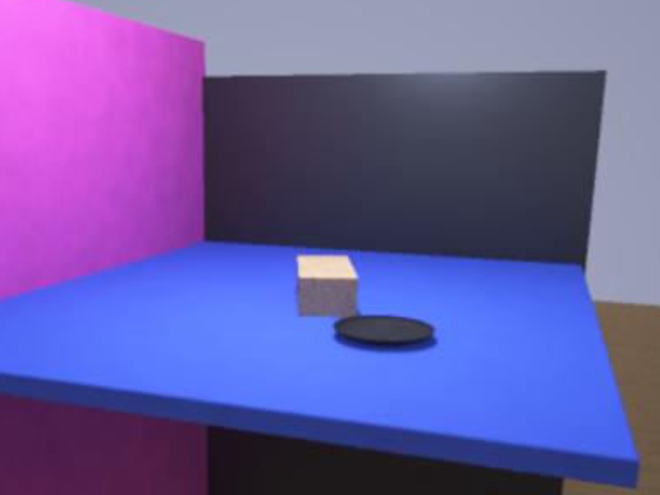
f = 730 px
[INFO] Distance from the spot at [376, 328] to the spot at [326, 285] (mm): 122
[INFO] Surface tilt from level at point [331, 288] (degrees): 90
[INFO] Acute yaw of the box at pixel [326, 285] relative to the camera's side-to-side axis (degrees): 87
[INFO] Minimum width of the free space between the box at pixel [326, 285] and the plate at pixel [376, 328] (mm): 52
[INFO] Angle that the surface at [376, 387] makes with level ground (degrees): 0
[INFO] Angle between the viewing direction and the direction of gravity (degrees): 82
